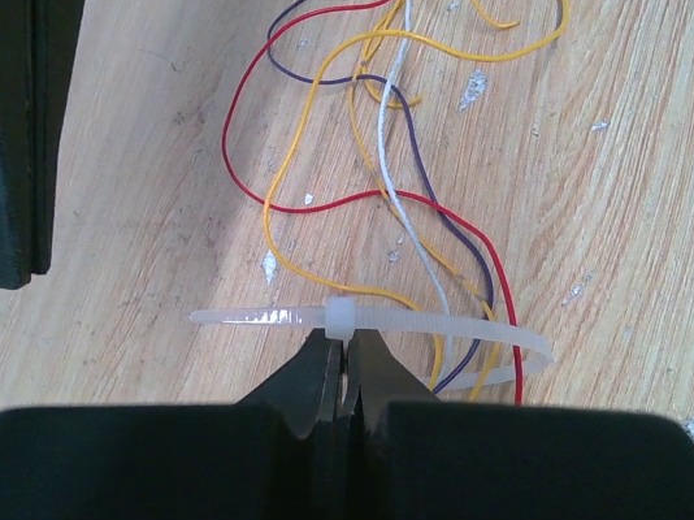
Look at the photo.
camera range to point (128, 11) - 383 millimetres.
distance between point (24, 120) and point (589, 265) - 159 millimetres.
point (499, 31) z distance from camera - 209 millimetres.
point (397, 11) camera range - 242 millimetres.
